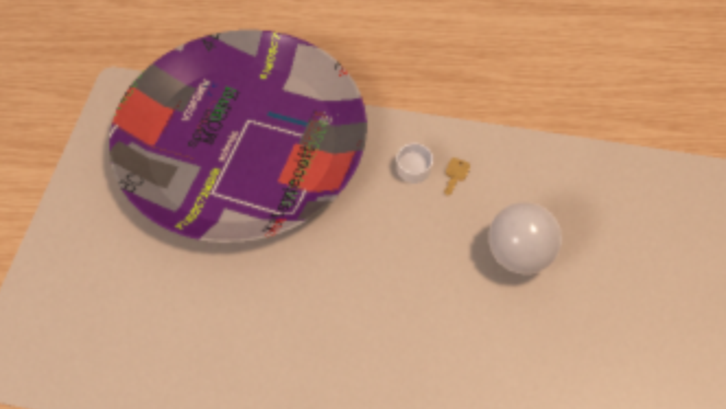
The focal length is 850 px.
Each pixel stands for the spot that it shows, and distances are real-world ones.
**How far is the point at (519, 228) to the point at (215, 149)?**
approximately 27.5 cm

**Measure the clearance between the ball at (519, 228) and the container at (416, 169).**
approximately 7.4 cm

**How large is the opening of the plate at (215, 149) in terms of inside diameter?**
approximately 21.7 cm

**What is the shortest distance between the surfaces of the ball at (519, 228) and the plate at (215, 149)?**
approximately 12.1 cm

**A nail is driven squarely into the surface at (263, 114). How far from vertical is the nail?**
approximately 0 degrees

